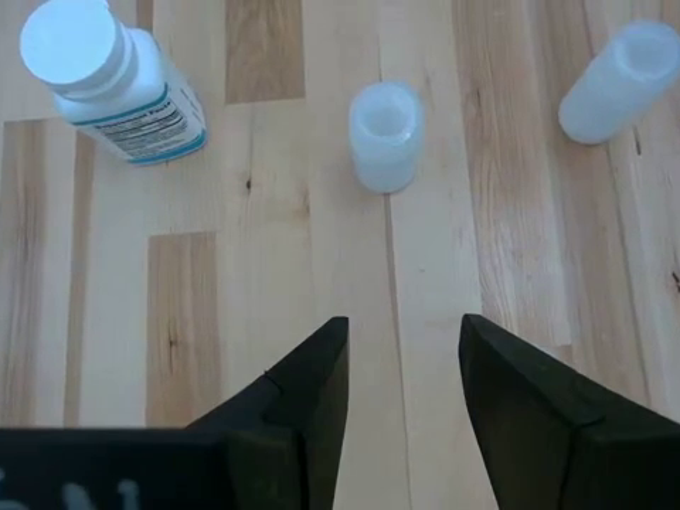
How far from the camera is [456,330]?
0.234 metres

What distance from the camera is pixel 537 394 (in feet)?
0.219

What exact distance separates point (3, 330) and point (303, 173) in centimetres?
18.2

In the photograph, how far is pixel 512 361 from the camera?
0.258 feet

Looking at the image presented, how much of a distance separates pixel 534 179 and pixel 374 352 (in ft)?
0.412

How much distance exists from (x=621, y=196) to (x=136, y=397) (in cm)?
27.5

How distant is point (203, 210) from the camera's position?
0.257 metres

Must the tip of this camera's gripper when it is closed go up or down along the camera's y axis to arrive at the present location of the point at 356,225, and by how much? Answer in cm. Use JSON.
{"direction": "up", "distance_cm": 3.5}

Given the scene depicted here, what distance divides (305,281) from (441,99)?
12.6 centimetres

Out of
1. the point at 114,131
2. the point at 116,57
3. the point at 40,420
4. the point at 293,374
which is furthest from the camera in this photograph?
the point at 40,420

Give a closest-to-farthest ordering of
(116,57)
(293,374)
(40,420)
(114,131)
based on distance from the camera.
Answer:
1. (293,374)
2. (116,57)
3. (114,131)
4. (40,420)

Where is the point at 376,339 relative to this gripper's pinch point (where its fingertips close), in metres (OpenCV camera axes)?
(0.003, 0.024, 0.129)

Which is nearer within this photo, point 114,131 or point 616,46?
point 616,46

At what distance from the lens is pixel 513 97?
254 millimetres

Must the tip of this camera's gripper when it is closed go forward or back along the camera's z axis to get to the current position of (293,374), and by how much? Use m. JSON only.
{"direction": "back", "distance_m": 0.034}

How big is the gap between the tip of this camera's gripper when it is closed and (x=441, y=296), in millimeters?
135

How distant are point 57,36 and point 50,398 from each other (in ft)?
0.579

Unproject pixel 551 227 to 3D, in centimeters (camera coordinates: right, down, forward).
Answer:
(11.2, -1.5, 23.9)

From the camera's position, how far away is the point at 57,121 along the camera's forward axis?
0.897ft

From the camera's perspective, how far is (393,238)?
24.5cm

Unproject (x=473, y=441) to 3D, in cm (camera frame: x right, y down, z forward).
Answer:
(6.6, 9.2, 22.5)

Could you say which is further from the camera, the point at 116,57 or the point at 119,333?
the point at 119,333

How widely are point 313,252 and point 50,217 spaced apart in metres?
0.150

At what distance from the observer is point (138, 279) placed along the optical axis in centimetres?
25.3

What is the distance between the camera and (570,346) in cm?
22.8

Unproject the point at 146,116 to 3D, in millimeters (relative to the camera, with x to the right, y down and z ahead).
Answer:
(-88, -63, 216)

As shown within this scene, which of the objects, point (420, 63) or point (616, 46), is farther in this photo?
point (420, 63)
